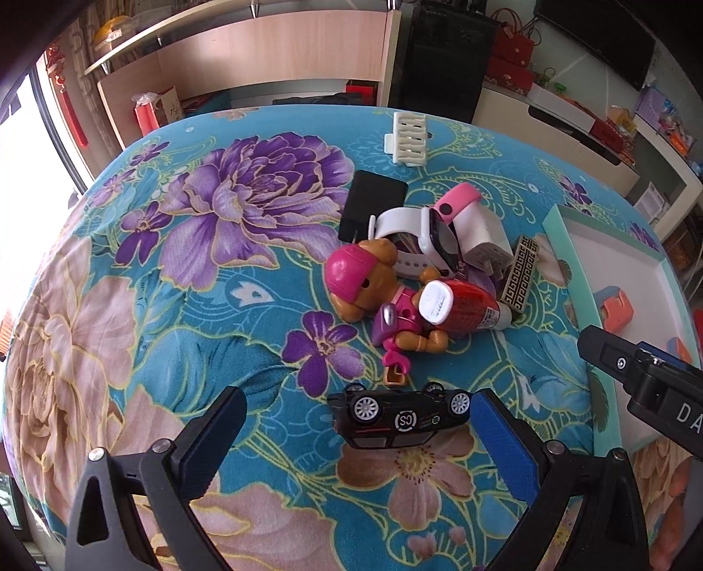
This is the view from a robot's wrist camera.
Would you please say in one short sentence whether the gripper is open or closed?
The gripper is open.
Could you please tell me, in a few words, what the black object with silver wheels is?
A toy car
quick q: the cloth seen at <220, 308> under 9 in from the cam? True or false?
true
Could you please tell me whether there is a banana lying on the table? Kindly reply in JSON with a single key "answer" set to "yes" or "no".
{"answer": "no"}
